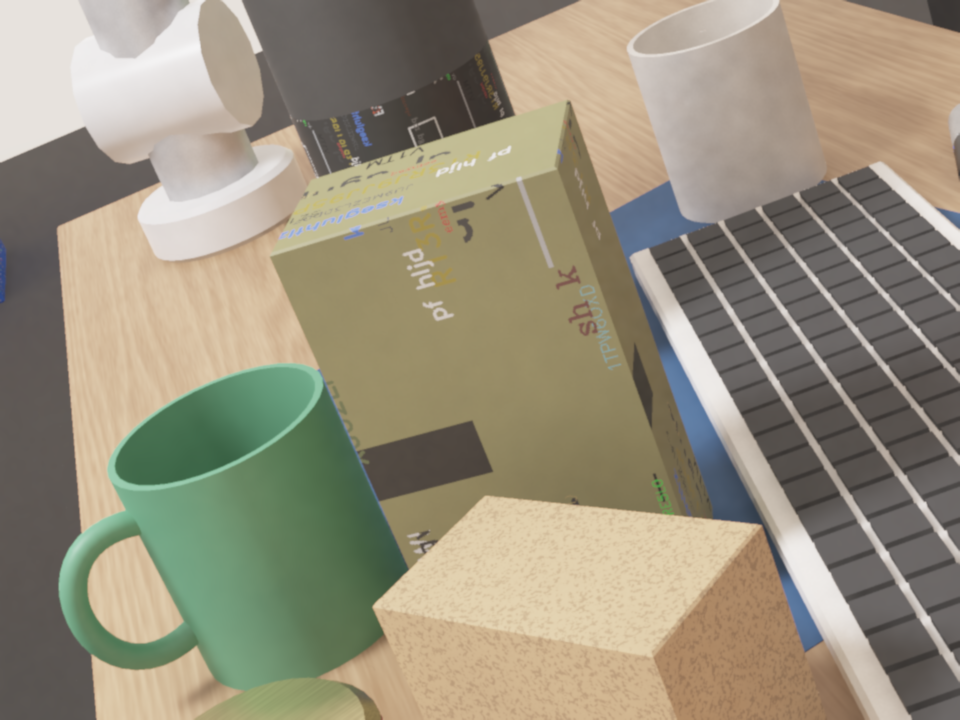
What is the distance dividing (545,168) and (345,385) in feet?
0.318

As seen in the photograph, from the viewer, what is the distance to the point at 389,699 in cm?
56.9

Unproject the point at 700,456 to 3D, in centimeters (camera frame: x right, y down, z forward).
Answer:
(8.5, 3.7, 63.8)

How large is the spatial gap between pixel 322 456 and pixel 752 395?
0.167 meters

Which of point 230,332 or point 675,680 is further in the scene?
point 230,332

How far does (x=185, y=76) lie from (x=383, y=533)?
51.5 centimetres

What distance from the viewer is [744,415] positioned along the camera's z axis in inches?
24.37

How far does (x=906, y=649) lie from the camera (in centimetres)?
46.9

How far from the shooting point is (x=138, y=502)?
575 mm

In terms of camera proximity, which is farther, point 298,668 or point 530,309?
point 298,668

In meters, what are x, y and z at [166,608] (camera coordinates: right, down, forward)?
(-0.129, 0.102, 0.683)

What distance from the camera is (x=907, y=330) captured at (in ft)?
2.075

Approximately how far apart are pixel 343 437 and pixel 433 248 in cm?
12.5

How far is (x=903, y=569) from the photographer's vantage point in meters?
0.502

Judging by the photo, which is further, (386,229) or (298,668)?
(298,668)

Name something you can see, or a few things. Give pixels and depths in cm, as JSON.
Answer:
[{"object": "box", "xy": [486, 331], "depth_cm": 50.9}]

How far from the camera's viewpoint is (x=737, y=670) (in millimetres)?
433

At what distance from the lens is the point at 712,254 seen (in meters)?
0.760
